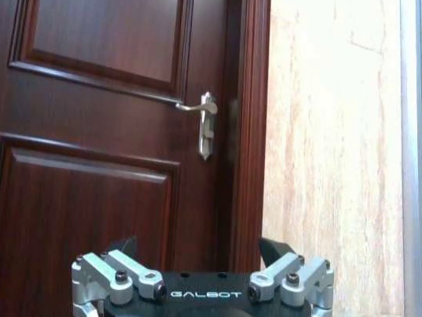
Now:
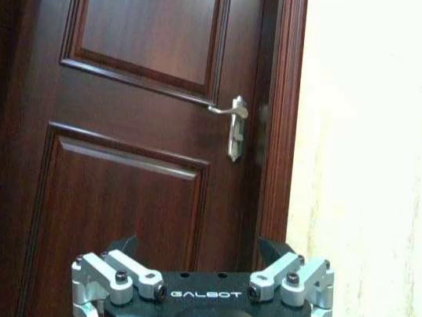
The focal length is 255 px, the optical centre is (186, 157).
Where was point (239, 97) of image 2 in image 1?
[207, 93]
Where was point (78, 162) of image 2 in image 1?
[34, 174]
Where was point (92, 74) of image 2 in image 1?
[47, 77]
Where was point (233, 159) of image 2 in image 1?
[205, 157]
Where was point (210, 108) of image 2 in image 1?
[178, 105]
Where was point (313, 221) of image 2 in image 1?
[288, 213]
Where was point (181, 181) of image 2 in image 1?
[151, 184]
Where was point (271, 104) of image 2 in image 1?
[240, 99]
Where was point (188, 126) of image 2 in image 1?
[156, 126]
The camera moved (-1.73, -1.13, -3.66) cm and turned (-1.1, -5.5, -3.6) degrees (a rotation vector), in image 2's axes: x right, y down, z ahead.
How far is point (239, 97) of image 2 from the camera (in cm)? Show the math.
In image 1: (207, 93)
Lens distortion: small, but non-square pixels can throw off triangulation
Depth by eye ≈ 77.4 cm
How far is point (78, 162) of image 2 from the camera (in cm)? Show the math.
In image 1: (34, 174)
Lens distortion: small
Corrected for the turn = (34, 174) rotated by (1.1, 5.5, 3.6) degrees = (65, 160)
Shift in x = 65 - 78 = -13 px
Pixels from centre = 65 - 186 = -121 px
Depth = (focal length · move right - pixels from centre · move ahead) / shift = (255 · (-1.73) - (-121) · (-3.66)) / (-13) = (-441.15 - 442.86) / (-13) = -884.01 / (-13) = 68.0 cm
